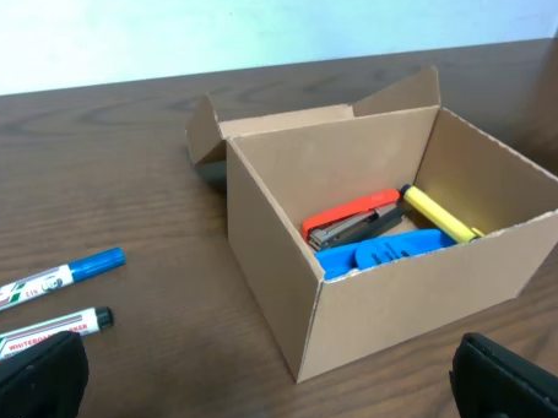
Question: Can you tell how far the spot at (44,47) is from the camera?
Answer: roughly 500 mm

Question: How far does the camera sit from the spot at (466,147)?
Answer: roughly 321 mm

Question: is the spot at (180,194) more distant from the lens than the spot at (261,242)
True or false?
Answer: true

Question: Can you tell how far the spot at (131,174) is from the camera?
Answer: roughly 395 mm

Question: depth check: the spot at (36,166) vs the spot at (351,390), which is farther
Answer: the spot at (36,166)

